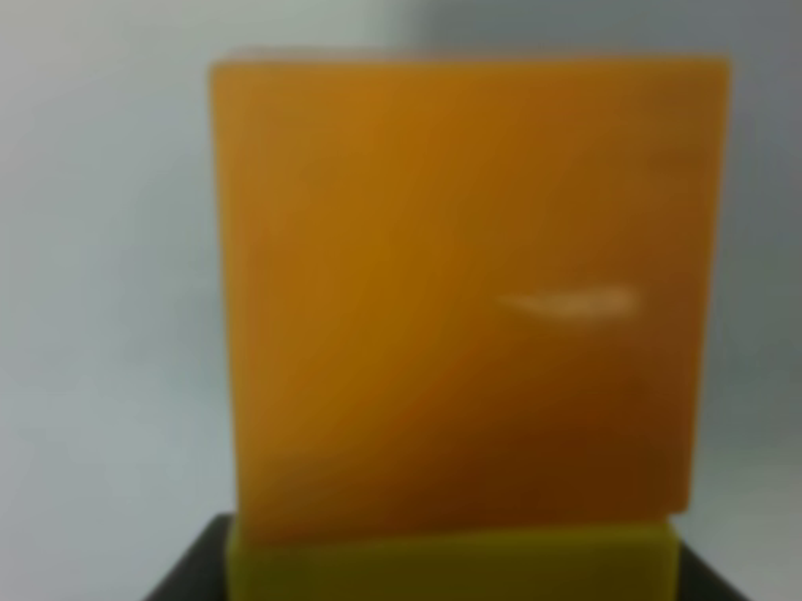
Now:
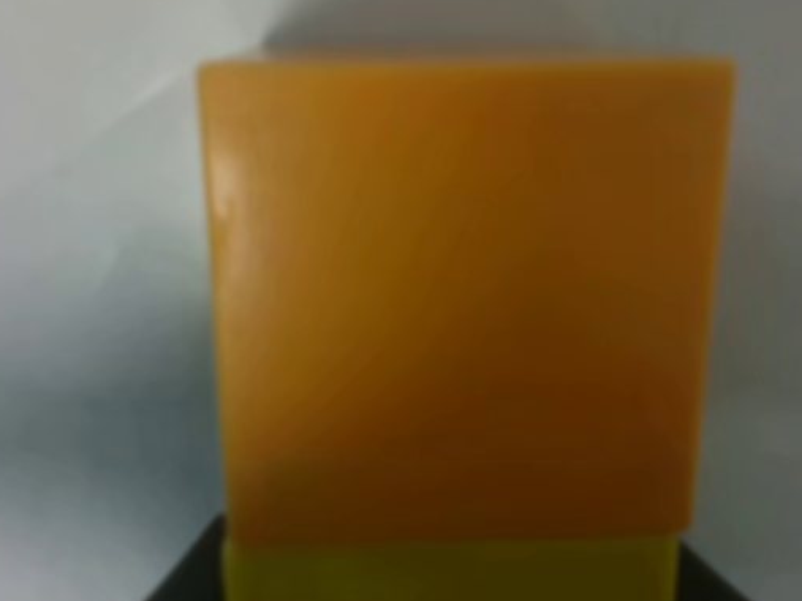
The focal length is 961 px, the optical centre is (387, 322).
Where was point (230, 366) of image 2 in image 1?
moved
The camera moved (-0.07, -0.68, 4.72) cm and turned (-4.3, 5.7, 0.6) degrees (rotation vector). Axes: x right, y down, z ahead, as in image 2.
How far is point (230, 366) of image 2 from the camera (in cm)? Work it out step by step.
Same point in image 1: it moved, so can't triangulate
Estimated depth ~ 9.5 cm
